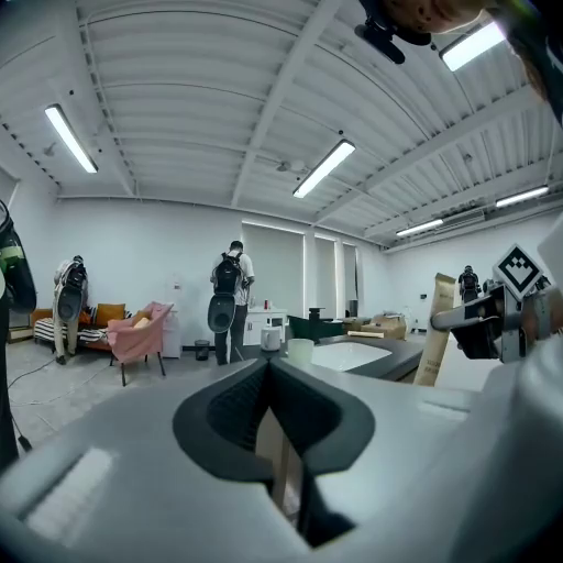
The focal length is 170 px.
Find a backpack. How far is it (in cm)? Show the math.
Pixel: (227, 274)
Edges: (228, 254), (228, 294)
Span in the image = 294 − 254 = 40 px
Real span ≈ 50.6 cm
Distance from the camera = focal length × real span / span in the image = 170 × 50.6 / 40 = 215.1 cm
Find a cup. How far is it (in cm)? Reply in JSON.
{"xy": [300, 349], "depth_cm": 44.9}
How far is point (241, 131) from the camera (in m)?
1.595
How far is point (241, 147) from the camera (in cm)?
170.5
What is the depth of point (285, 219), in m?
3.794
